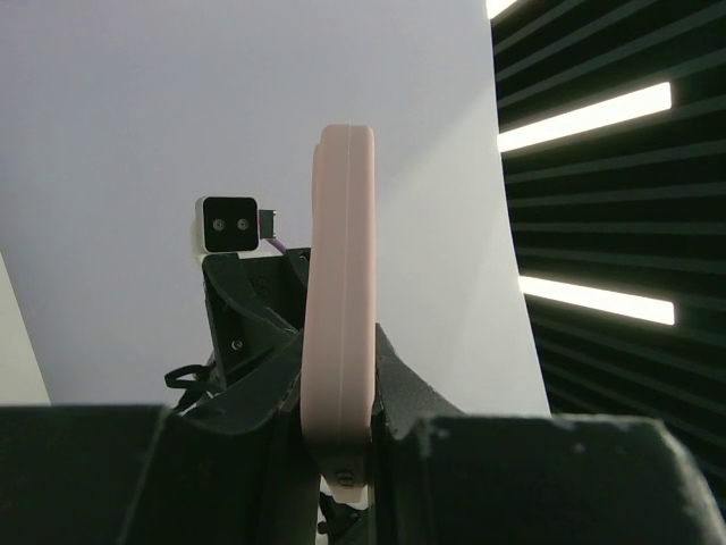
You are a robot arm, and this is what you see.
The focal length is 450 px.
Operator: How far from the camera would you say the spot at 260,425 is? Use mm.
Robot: ~61 millimeters
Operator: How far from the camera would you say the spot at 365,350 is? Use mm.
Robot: ~86 millimeters
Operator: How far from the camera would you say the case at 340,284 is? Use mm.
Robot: ~91 millimeters
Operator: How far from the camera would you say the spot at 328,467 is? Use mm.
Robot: ~96 millimeters
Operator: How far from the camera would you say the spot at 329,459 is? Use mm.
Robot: ~89 millimeters
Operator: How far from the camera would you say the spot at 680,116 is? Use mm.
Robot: ~1665 millimeters
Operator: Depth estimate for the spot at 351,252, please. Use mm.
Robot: ~95 millimeters
